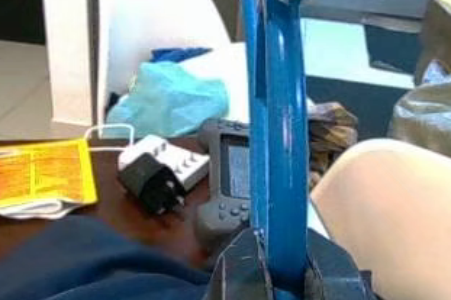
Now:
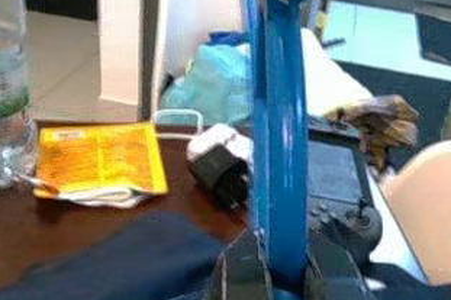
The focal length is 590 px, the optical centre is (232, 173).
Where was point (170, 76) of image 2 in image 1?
[114, 94]
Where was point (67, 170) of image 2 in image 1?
[0, 187]
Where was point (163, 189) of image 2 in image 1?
[92, 199]
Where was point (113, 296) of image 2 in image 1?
[18, 291]
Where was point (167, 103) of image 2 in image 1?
[111, 120]
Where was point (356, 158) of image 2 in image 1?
hidden
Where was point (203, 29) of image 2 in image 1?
[145, 47]
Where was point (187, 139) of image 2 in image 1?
[119, 151]
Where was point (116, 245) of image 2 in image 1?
[29, 248]
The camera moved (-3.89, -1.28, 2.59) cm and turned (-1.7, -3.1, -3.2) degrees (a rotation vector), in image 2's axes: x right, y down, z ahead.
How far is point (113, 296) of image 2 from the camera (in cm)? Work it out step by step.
Match in image 1: (18, 291)
Lens distortion: small
With the camera's turn undone = (18, 291) rotated by (1.7, 3.1, 3.2) degrees = (49, 260)
Shift in x = 49 - 113 = -64 px
Pixels from centre = 49 - 232 = -183 px
Depth = (focal length · move right - pixels from centre · move ahead) / shift = (590 · (-3.89) - (-183) · 2.59) / (-64) = (-2295.1 - (-473.97)) / (-64) = -1821.13 / (-64) = 28.5 cm
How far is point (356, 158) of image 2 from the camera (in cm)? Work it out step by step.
Match in image 1: hidden, so can't triangulate
Depth by eye ≈ 57.7 cm
